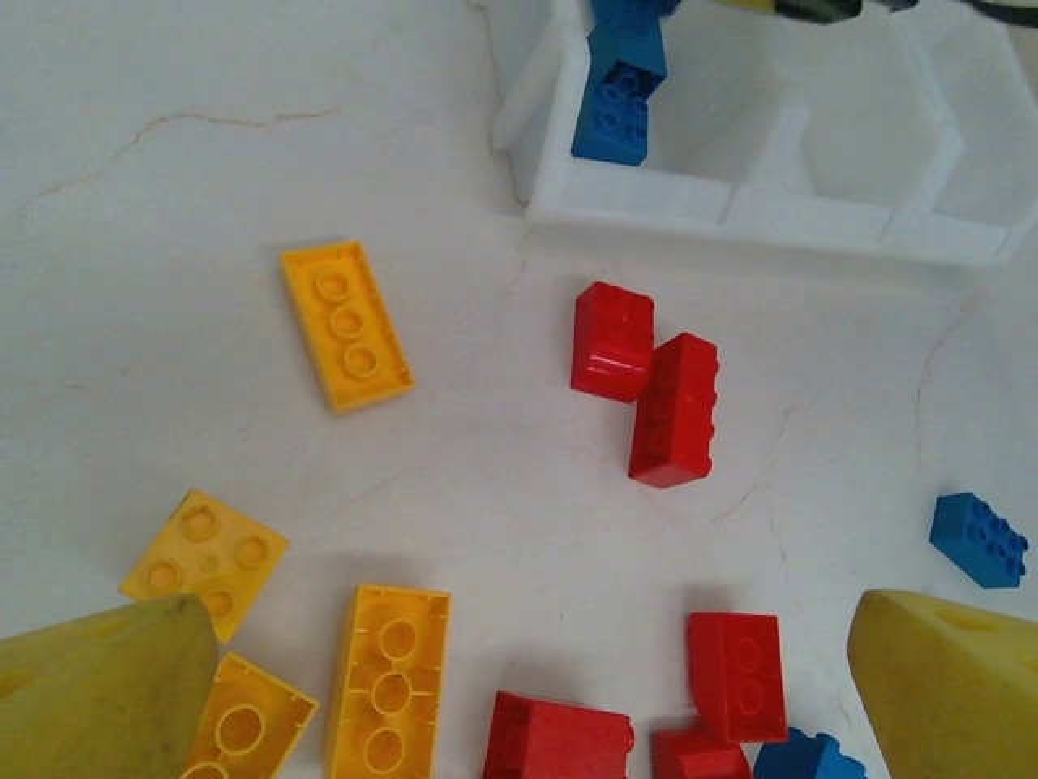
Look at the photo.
Edge to edge, how wide is the red lego near (613, 336)? Use m. A rough figure will do.
I'd say 0.03 m.

how long is the thing, the red lego near (613, 336)
Use m. A rough figure will do.
It's about 0.05 m long.

Q: distance between the red lego near (613, 336) and the blue brick near (970, 534)? Use m. A rough figure will do.
0.24 m

Where along the depth axis is the blue brick near (970, 534), counting from the camera? Use m. A rough figure will do.
I'd estimate 0.34 m.

For this image, determine the depth of the red lego near (613, 336). Use m. A rough figure will do.
Around 0.28 m.

Can you tell how far the square yellow brick near (211, 552) is from the camera? Use m. A rough figure will do.
0.18 m from the camera.

